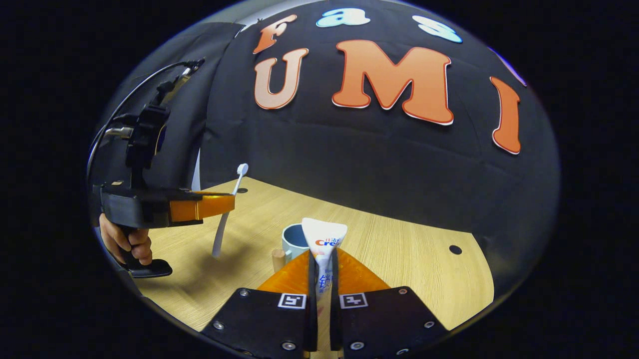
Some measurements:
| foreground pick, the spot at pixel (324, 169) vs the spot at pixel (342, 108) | spot at pixel (342, 108) |
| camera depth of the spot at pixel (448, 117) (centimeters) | 29.4 |
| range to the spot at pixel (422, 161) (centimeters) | 39.1 |
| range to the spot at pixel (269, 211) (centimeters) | 42.8 |
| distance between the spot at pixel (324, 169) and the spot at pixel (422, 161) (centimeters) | 32.1 |
